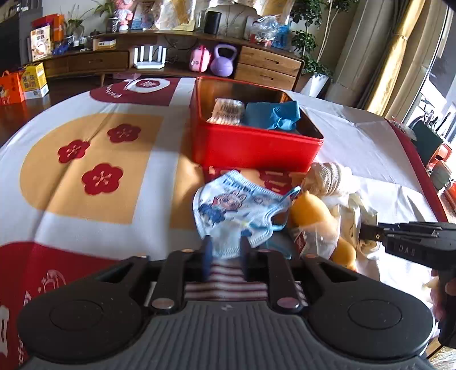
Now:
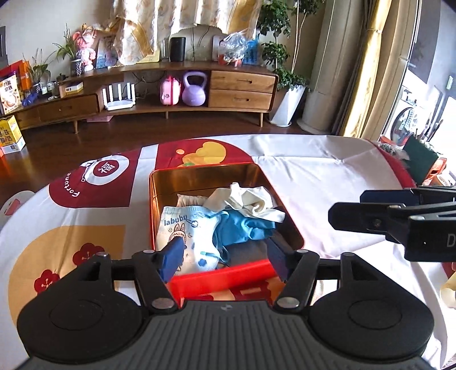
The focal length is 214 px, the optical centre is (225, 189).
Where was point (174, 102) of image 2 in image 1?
[202, 70]
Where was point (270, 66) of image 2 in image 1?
[298, 53]
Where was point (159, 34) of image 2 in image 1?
[197, 6]
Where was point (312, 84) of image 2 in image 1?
[335, 76]
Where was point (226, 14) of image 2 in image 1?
out of view
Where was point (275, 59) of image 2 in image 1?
[303, 46]
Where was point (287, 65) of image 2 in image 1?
[314, 54]
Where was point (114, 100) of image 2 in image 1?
[144, 60]
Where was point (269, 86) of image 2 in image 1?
[294, 69]
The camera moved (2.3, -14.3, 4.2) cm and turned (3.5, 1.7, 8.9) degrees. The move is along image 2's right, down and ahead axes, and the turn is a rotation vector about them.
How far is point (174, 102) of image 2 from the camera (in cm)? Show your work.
Match in image 1: (202, 70)
Lens distortion: too large to triangulate
Depth by eye ≈ 146.3 cm
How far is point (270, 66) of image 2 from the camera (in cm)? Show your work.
Match in image 1: (298, 53)
Lens distortion: too large to triangulate
Depth by eye ≈ 154.9 cm
